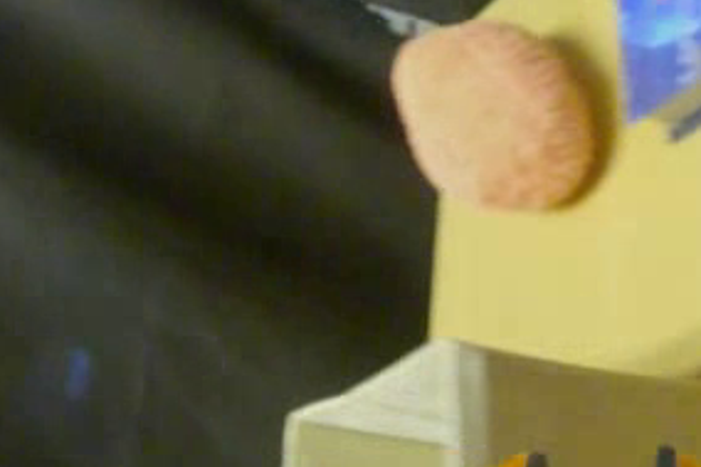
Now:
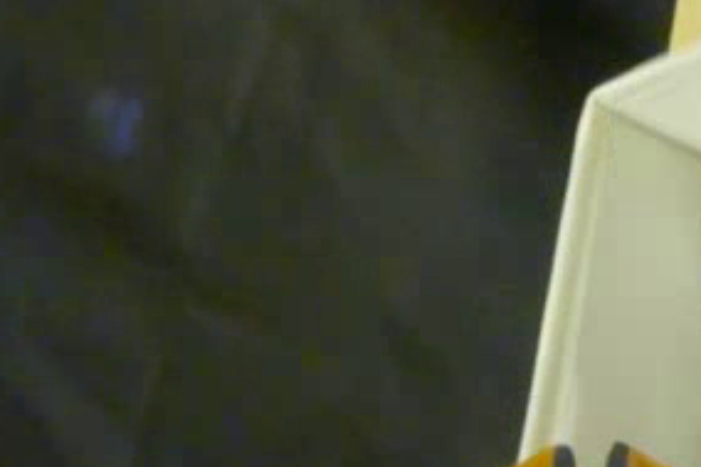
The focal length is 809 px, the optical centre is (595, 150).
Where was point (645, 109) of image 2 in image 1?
[319, 426]
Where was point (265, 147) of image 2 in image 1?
[164, 424]
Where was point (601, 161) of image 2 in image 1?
[301, 457]
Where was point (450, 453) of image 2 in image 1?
out of view
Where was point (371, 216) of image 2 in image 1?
[250, 464]
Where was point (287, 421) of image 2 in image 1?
out of view
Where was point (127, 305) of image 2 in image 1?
out of view
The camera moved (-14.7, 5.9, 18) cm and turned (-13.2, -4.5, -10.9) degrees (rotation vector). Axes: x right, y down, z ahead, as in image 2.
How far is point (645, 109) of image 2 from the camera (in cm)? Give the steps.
Match in image 1: (319, 426)
Lens distortion: too large to triangulate
Depth by eye ≈ 23.9 cm
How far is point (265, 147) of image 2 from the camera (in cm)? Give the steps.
Match in image 1: (164, 424)
Lens distortion: too large to triangulate
Depth by eye ≈ 48.3 cm
